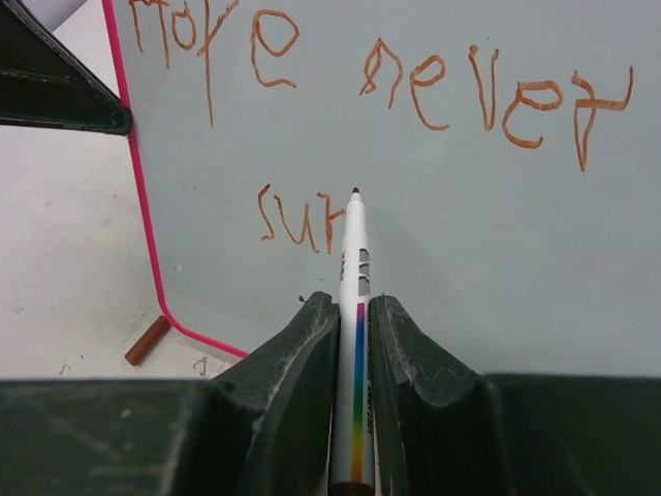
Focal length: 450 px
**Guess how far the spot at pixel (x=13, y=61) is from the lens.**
23.6 centimeters

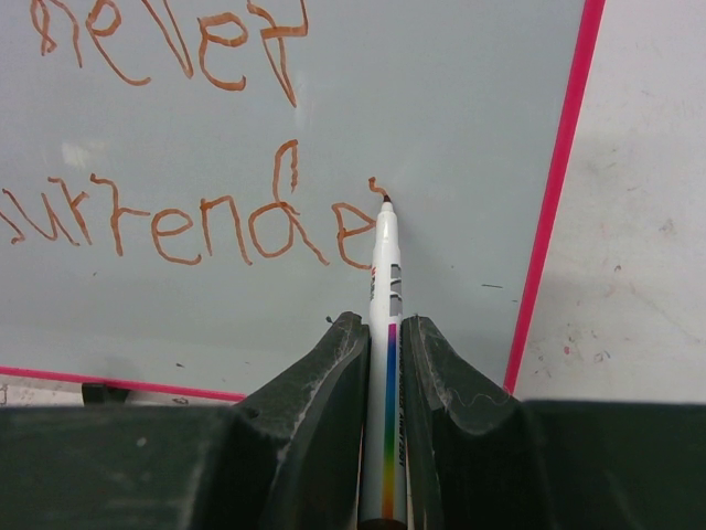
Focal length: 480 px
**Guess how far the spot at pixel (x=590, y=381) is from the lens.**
28.5 centimeters

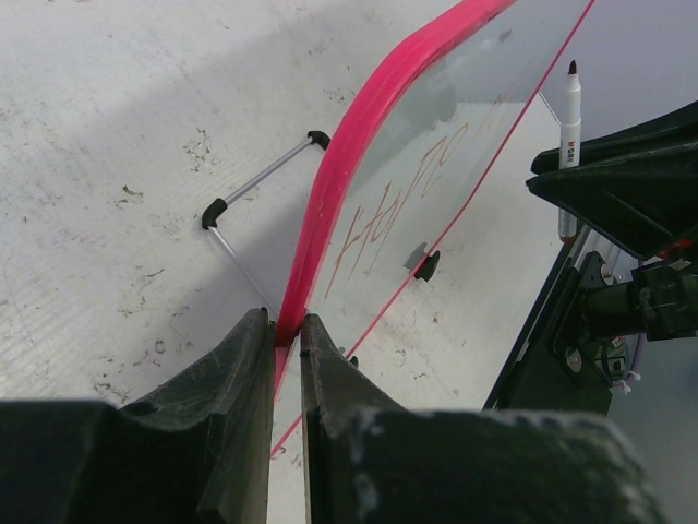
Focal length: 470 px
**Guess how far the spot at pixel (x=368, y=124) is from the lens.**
9.1 centimeters

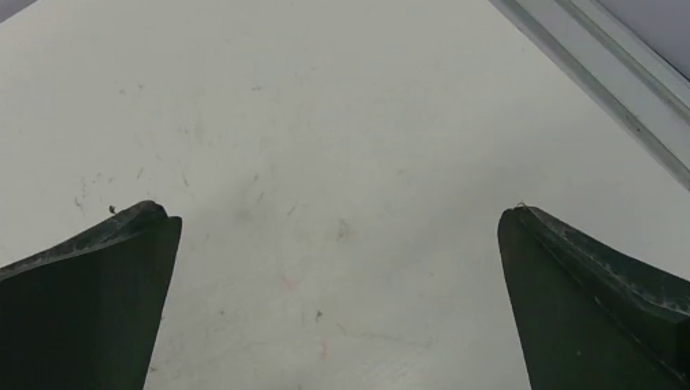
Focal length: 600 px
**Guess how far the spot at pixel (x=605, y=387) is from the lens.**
9.2 centimeters

